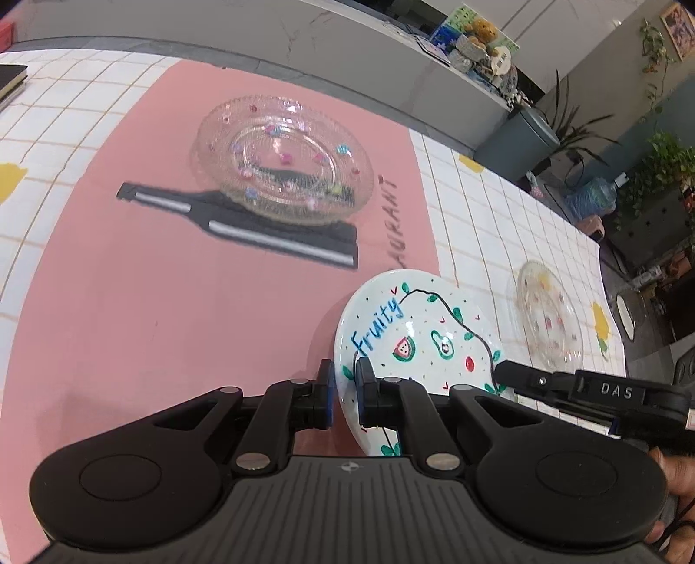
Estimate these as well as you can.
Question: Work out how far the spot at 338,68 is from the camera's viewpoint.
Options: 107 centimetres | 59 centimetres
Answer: 107 centimetres

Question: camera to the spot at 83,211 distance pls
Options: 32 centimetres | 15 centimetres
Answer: 15 centimetres

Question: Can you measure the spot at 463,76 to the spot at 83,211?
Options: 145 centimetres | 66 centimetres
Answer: 145 centimetres

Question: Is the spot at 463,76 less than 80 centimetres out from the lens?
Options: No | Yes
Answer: No

